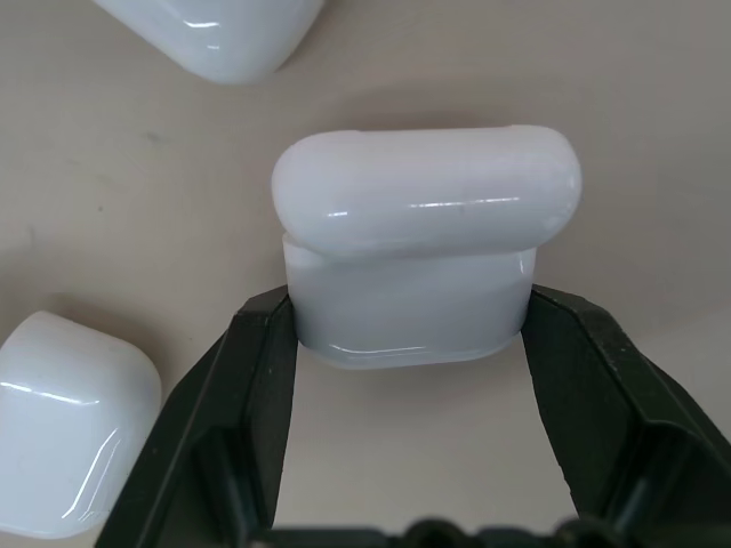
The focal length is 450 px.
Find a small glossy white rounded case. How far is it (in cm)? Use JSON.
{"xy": [417, 228], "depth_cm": 7.0}
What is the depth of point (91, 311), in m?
0.103
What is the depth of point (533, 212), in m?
0.070
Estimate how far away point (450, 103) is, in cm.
7.8
